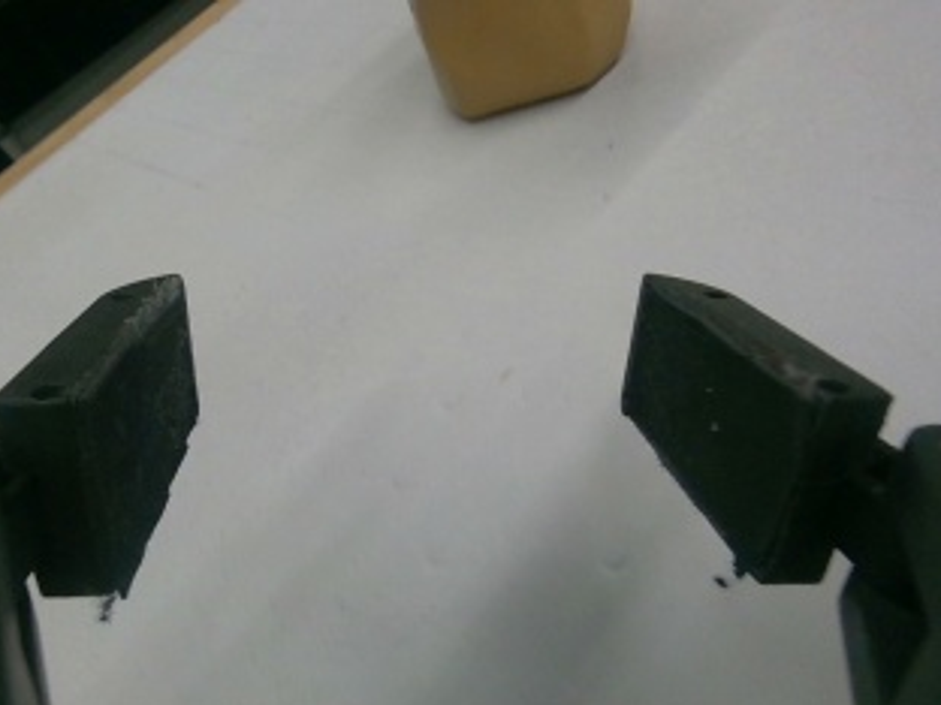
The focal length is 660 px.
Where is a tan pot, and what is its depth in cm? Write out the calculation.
Location: (520, 52)
Edge pixels: (429, 58), (616, 58)
Size in the image = 616 − 429 = 187 px
Actual size ≈ 6.2 cm
Distance from the camera = focal length × actual size / size in the image = 660 × 6.2 / 187 = 21.9 cm
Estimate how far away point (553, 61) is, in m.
0.211
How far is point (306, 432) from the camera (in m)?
0.174
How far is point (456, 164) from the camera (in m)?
0.224
